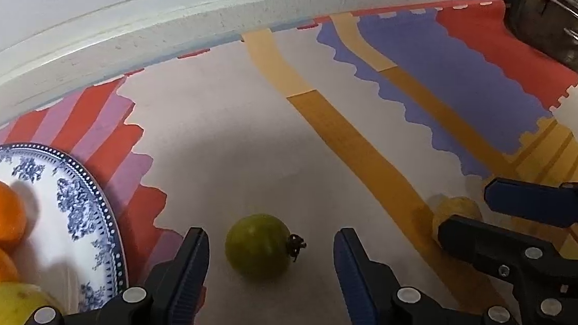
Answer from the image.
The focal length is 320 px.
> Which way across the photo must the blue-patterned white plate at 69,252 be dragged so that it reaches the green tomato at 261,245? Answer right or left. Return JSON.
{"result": "right"}
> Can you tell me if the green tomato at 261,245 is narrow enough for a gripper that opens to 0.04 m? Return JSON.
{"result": true}
